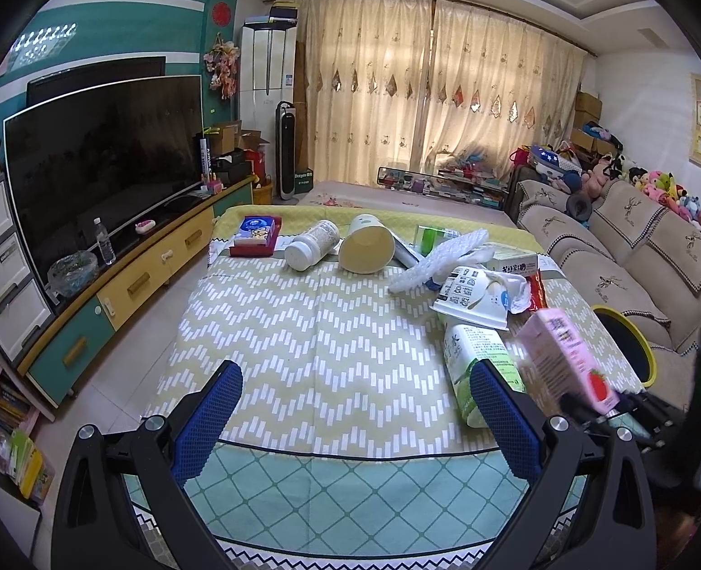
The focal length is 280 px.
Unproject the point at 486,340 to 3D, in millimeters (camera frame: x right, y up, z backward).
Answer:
(123, -49, -228)

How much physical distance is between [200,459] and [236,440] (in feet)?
0.478

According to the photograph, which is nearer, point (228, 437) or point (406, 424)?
point (228, 437)

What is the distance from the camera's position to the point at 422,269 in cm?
28.8

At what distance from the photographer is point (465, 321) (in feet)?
0.826

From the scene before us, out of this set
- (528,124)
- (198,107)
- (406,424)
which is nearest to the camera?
(406,424)

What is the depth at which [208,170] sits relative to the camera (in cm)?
166.7

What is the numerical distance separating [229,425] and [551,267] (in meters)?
0.550

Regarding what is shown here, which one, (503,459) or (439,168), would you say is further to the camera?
(439,168)

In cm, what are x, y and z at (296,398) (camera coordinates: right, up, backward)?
(-4.7, -9.8, -22.6)

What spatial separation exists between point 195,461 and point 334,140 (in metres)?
2.959

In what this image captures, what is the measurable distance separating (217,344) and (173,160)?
5.882 feet

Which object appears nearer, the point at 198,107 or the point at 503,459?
the point at 503,459

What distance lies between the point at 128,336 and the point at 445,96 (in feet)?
10.317

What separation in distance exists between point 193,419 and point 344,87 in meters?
2.962

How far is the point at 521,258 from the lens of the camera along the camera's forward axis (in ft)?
1.028

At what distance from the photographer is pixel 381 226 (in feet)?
1.145

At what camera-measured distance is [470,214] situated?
6.895 ft

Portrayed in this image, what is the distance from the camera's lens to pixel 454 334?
246mm

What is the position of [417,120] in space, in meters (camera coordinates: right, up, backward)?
(0.678, 1.667, -2.423)

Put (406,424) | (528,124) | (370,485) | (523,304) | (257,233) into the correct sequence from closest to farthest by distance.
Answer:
(370,485), (406,424), (523,304), (257,233), (528,124)

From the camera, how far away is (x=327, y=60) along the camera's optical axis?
6.872ft

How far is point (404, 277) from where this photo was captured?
0.314 metres
